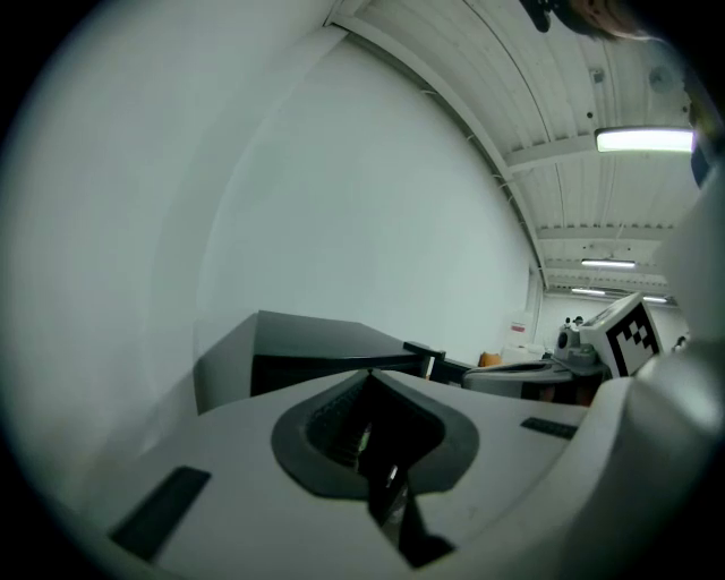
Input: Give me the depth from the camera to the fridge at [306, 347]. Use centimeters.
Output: 27.3 centimeters
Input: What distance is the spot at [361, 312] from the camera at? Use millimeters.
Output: 686 millimeters
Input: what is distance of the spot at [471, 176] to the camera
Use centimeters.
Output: 112.7 centimeters
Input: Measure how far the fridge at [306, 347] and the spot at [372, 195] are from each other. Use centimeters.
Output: 63.7 centimeters
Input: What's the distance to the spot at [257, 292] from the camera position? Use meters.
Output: 0.479 meters
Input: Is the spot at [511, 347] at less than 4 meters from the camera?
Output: Yes
